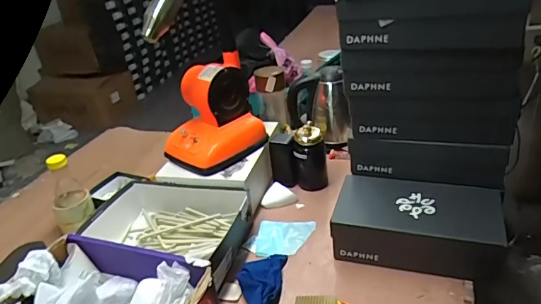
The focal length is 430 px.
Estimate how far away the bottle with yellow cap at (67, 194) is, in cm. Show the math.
Edges: (55, 153), (75, 232)
Physical size ≈ 18.5 cm
Size in the image = √((75 − 55)² + (232 − 153)²) = 81 px
Depth = focal length × physical size / size in the image = 430 × 18.5 / 81 = 98.2 cm
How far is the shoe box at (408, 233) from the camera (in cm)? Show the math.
Edges: (330, 220), (507, 238)
Physical size ≈ 34.7 cm
Size in the image = √((507 − 330)² + (238 − 220)²) = 178 px
Depth = focal length × physical size / size in the image = 430 × 34.7 / 178 = 83.8 cm
